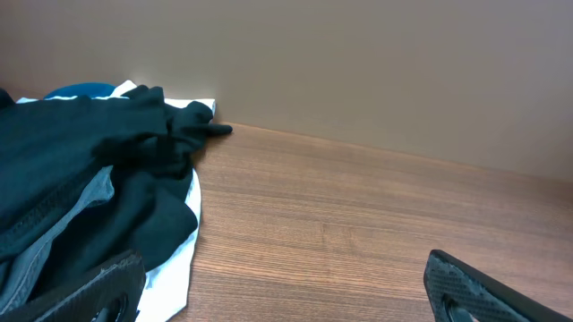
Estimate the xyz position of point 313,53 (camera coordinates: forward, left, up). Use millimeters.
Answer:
(541, -50, 203)

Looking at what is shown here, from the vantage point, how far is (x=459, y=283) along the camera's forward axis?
7.7 centimetres

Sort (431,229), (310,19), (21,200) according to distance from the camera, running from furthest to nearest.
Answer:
1. (310,19)
2. (431,229)
3. (21,200)

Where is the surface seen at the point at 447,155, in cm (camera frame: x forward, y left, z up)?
(66.0, -36.6, 1.5)

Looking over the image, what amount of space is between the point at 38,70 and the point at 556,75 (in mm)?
1007

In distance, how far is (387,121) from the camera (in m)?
0.615

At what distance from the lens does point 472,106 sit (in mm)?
595

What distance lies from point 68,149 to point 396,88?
0.538 m

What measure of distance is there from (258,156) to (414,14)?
14.50 inches

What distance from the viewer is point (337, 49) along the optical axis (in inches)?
21.13

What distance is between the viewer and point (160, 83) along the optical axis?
576 millimetres

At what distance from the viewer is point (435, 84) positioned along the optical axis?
0.569 metres

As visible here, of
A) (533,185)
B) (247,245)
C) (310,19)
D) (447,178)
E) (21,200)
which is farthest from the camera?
(533,185)

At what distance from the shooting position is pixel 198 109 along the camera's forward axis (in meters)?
0.526

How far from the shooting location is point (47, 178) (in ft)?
0.805

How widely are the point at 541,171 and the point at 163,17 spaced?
2.905ft

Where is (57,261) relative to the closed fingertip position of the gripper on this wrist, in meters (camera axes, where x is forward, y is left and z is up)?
(0.129, 0.178, -0.044)

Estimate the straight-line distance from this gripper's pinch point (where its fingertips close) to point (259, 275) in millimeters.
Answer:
220

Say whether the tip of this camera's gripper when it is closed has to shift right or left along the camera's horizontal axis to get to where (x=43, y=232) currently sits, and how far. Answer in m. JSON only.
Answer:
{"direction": "left", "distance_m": 0.193}

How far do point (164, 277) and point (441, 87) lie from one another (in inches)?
22.80

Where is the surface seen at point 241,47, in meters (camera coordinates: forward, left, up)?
(0.537, 0.085, 0.211)

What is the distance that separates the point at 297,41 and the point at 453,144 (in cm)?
41.3

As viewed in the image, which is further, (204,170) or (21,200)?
(204,170)

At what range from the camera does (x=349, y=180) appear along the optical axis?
506mm

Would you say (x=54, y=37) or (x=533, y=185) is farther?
(x=533, y=185)

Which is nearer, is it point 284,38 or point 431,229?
point 431,229

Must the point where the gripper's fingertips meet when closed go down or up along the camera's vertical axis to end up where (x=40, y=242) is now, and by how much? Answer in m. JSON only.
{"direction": "down", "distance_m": 0.029}
